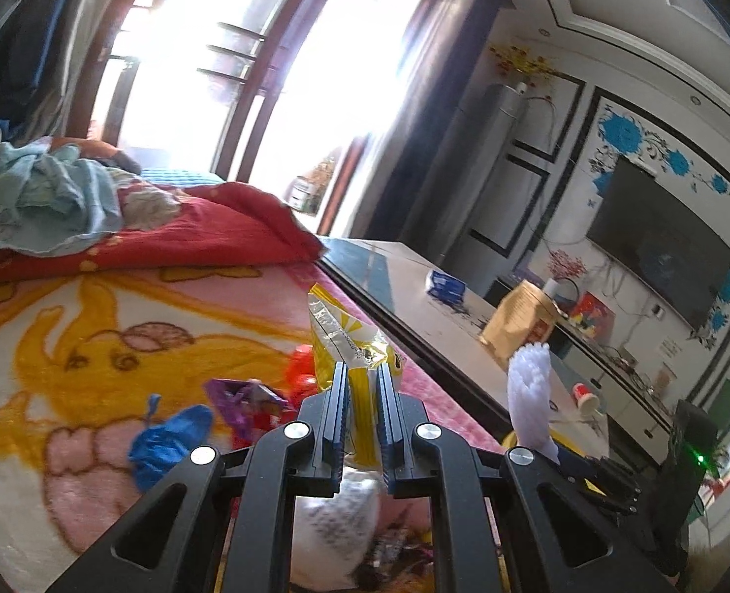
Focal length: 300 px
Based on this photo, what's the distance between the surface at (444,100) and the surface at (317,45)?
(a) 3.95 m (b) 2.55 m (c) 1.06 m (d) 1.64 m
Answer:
c
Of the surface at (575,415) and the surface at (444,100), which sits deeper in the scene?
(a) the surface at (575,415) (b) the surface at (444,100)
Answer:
b
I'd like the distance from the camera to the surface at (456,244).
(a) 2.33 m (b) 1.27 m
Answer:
a
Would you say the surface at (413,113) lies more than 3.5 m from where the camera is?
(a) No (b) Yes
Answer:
a
